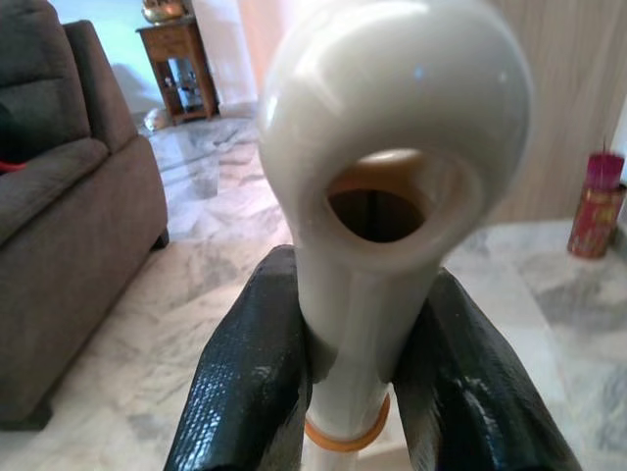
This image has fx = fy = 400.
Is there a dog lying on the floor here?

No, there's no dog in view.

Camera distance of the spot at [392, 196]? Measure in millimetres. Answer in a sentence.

As far as I can tell, the spot at [392, 196] is 65 mm from the camera.

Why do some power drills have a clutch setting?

It limits the turning force so screws aren't driven too deep or stripped.

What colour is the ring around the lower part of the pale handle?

The ring is orange.

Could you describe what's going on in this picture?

Dark gripper fingers are positioned around a glossy, pale handle with a hole near its rounded end. Behind it is a room with a marbled floor, an upholstered seat on the left and a small wooden table farther back. A red container with a darker pinkish top stands off to the right.

